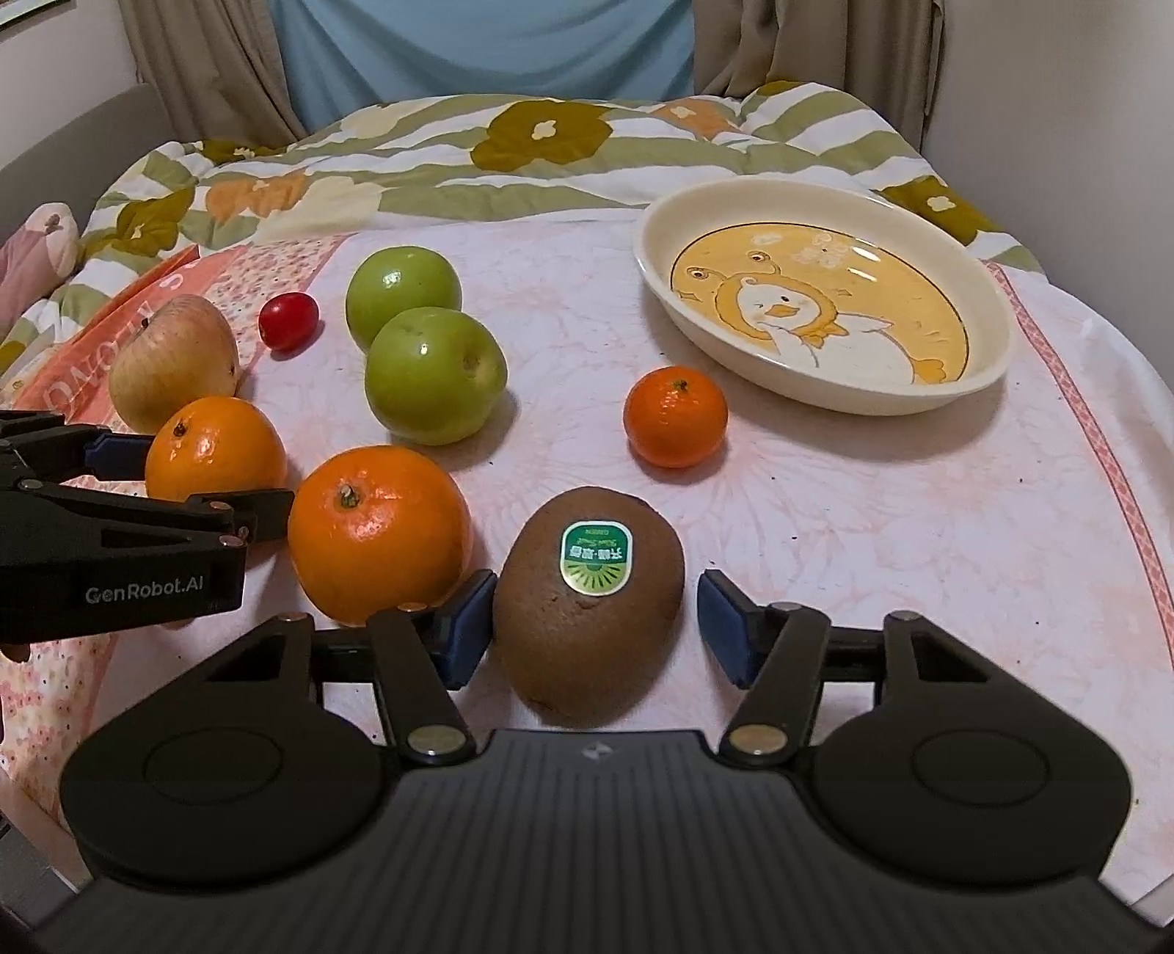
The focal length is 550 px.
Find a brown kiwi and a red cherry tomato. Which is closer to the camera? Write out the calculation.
Brown kiwi: pixel (580, 657), depth ≈ 12.7 cm
Red cherry tomato: pixel (287, 323), depth ≈ 25.1 cm
Comparison: 12.7 < 25.1
Closer: brown kiwi
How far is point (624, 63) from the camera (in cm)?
121.0
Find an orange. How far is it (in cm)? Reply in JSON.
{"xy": [381, 531], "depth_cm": 14.1}
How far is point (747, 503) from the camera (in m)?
0.189
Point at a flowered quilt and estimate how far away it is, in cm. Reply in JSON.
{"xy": [446, 157], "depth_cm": 86.5}
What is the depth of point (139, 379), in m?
0.179
